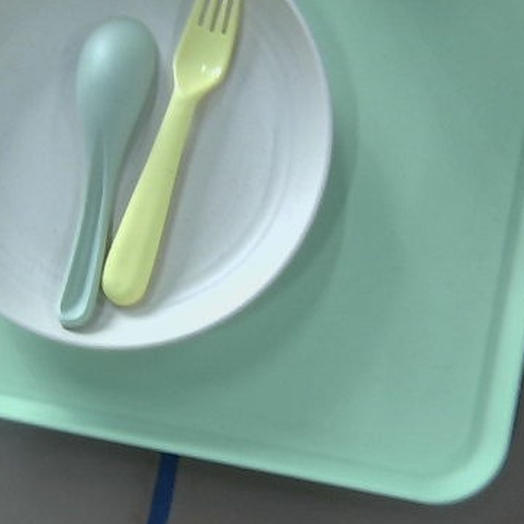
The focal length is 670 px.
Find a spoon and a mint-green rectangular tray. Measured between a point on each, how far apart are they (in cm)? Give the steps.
Spoon: pixel (117, 64), depth ≈ 31.9 cm
Mint-green rectangular tray: pixel (368, 375), depth ≈ 32.9 cm
Gap in the image plane ≈ 19.1 cm
Depth gap = 32.9 - 31.9 = 1.0 cm
Distance = √(gap in the image plane² + depth gap²) = √(19.1² + 1.0²) = 19.1 cm
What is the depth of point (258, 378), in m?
0.332
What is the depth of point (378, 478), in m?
0.323
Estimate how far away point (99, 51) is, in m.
0.319
